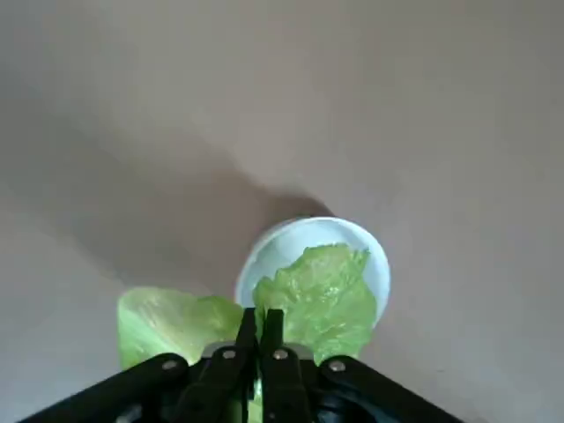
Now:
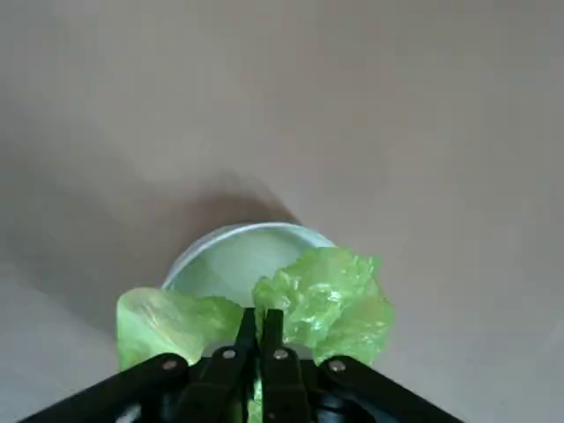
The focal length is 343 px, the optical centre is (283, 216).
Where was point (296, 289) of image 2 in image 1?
moved
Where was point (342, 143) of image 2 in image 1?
[376, 154]
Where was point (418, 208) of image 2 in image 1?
[445, 204]
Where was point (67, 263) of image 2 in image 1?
[183, 246]
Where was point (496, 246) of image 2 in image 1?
[527, 236]
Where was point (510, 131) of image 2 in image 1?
[537, 133]
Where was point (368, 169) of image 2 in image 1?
[399, 174]
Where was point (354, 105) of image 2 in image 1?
[385, 124]
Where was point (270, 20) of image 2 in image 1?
[317, 69]
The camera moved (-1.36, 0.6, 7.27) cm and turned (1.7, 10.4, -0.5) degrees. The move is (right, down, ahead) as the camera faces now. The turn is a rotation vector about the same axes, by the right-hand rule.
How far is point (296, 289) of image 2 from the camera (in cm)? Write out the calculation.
In image 1: it moved, so can't triangulate
Estimated depth ≈ 15.7 cm
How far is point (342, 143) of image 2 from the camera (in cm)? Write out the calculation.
In image 1: (376, 154)
Lens distortion: small
Without the rotation = (376, 154) rotated by (-1.7, -10.4, 0.5) degrees = (312, 167)
Parallax in x = 312 − 342 = -30 px
Pixels from centre = 312 − 283 = 29 px
Depth = (focal length × move right − pixels from centre × move ahead) / parallax = (343 × (-1.36) − 29 × 7.27) / (-30) = (-466.48 − 210.83) / (-30) = -677.31 / (-30) = 22.6 cm
